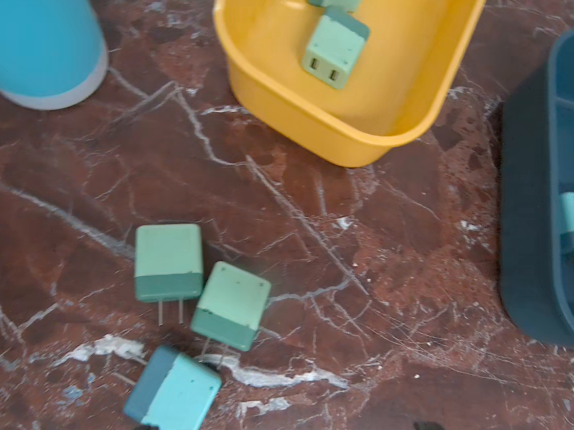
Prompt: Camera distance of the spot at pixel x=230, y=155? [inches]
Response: 10.9 in, roughly.

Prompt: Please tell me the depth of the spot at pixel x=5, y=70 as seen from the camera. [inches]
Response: 8.7 in, roughly.

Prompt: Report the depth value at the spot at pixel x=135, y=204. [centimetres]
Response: It's about 25.1 cm away.

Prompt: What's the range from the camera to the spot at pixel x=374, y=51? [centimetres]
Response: It's 32.2 cm away.

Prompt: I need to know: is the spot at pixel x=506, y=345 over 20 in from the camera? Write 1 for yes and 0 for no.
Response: 0

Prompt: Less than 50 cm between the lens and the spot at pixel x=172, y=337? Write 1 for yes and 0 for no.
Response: 1

